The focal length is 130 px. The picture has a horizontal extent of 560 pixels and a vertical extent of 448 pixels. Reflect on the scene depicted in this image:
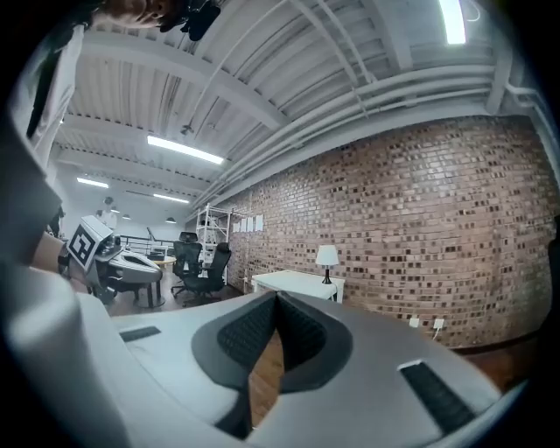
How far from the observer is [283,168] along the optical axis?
6.663 feet

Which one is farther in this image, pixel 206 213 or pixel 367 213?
pixel 206 213

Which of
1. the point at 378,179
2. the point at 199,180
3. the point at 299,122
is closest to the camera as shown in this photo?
the point at 378,179

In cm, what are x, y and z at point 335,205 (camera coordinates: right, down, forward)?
(62.1, -20.5, 140.4)

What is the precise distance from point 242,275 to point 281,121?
2.683 meters

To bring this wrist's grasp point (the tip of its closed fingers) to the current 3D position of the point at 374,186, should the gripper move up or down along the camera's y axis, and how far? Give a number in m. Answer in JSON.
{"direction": "up", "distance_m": 0.418}

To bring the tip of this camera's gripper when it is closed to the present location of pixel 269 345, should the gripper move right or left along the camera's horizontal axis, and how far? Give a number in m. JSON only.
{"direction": "left", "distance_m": 0.098}

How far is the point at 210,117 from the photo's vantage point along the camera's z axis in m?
1.508

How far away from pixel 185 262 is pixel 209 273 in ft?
1.760

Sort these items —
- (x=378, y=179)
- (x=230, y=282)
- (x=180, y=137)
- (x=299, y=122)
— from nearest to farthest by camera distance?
(x=378, y=179)
(x=299, y=122)
(x=180, y=137)
(x=230, y=282)

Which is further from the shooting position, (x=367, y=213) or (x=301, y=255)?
(x=301, y=255)

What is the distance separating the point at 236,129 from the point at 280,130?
0.833 metres

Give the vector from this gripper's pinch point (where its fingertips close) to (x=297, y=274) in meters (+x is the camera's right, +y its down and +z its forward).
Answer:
(0.218, 0.549, 1.389)

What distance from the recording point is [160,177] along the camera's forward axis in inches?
106.08

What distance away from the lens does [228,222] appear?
121.50 inches

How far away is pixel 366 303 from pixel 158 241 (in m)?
5.816

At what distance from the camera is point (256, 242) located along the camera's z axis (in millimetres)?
2293

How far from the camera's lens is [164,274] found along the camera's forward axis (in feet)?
9.370

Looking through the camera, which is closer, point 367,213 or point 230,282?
point 367,213

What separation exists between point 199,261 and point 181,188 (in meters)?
3.089

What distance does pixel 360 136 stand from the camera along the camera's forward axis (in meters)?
1.223

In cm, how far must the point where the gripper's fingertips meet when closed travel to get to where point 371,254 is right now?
132.6

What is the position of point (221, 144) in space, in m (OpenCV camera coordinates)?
(-1.088, -1.472, 2.139)

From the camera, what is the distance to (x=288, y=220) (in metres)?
1.858

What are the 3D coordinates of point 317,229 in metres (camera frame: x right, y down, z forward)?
(0.439, 0.074, 1.526)

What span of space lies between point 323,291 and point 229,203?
3.093m

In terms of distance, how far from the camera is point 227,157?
8.385ft
